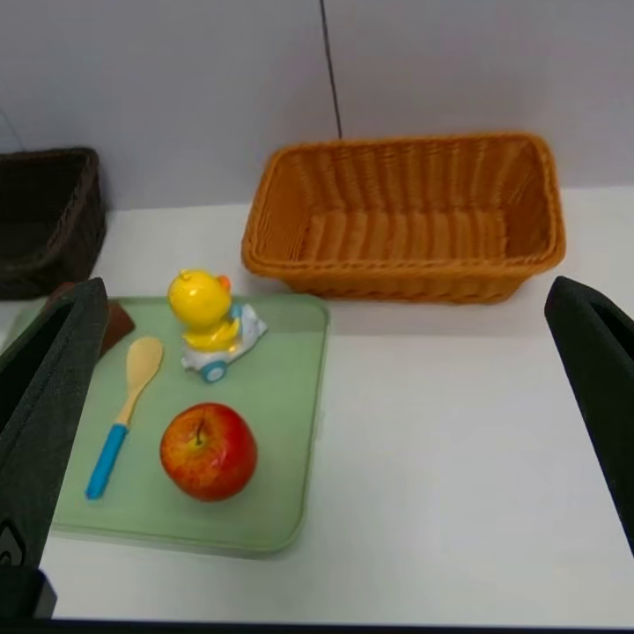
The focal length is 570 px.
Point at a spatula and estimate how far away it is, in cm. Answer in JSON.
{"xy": [143, 355], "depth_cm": 60.5}
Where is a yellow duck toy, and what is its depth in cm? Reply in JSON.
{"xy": [198, 291], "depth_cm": 49.8}
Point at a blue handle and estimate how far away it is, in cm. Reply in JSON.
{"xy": [113, 446], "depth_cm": 53.9}
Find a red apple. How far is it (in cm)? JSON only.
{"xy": [206, 438], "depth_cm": 46.1}
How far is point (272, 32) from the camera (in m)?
0.549
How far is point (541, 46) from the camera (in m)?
0.516
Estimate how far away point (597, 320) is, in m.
0.099
